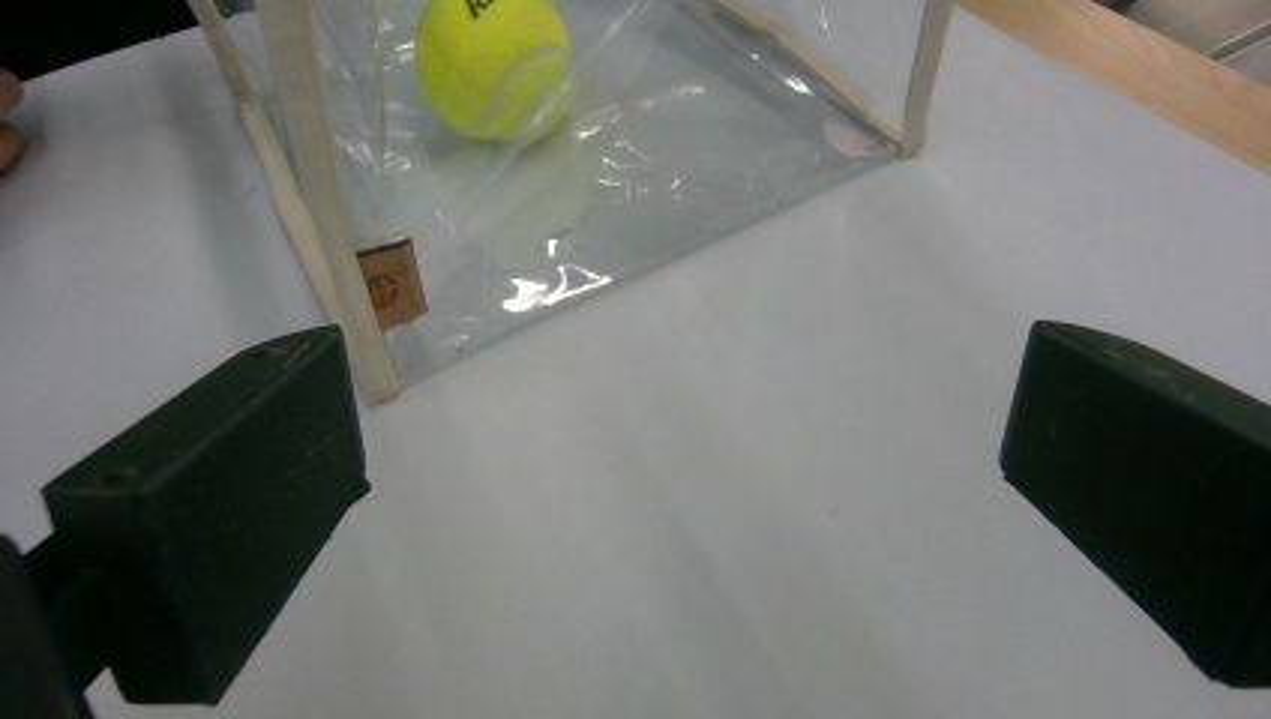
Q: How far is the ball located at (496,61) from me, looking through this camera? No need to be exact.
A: Looks like 25 cm.
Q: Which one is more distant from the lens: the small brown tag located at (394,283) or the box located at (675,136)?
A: Farther: the box
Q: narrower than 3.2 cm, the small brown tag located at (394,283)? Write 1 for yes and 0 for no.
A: 1
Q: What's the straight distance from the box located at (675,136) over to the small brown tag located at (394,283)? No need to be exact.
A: That's roughly 16 cm.
